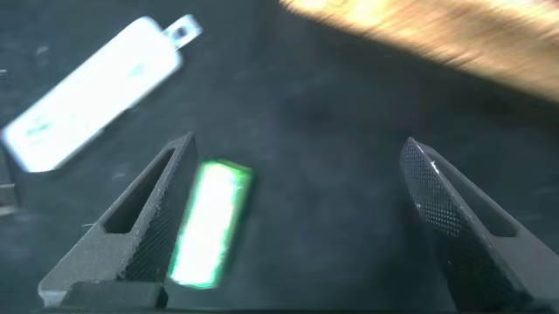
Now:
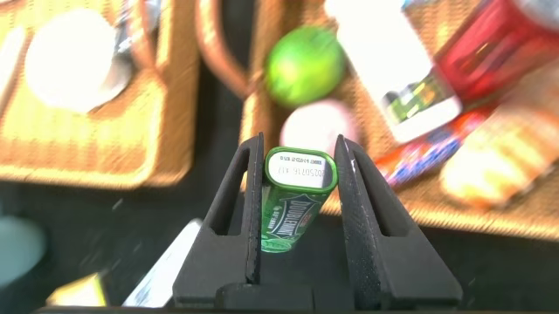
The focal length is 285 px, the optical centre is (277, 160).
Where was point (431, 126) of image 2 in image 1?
out of view
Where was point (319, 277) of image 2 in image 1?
[332, 143]
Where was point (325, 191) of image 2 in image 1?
moved
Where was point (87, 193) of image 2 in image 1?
out of view
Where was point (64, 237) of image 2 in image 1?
out of view
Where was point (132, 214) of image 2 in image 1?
out of view
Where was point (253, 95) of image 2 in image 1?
out of view
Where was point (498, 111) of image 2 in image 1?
out of view
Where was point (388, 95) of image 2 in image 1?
out of view
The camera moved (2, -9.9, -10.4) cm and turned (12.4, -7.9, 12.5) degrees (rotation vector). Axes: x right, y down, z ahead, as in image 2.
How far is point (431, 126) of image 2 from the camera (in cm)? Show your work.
Same point in image 1: out of view, so can't triangulate
Depth ≈ 22.2 cm
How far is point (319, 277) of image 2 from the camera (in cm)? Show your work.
Same point in image 1: (332, 143)
Lens distortion: small
Corrected for the turn = (332, 143) rotated by (-12.4, 7.9, -12.5) degrees = (376, 189)
Parallax in y = 189 − 277 = -88 px
Pixels from centre = 189 − 160 = 29 px
Depth = (focal length × move down − pixels from centre × move ahead) ÷ parallax = (285 × (-9.9) − 29 × (-10.4)) ÷ (-88) = (-2821.5 − (-301.6)) ÷ (-88) = -2519.9 ÷ (-88) = 28.6 cm
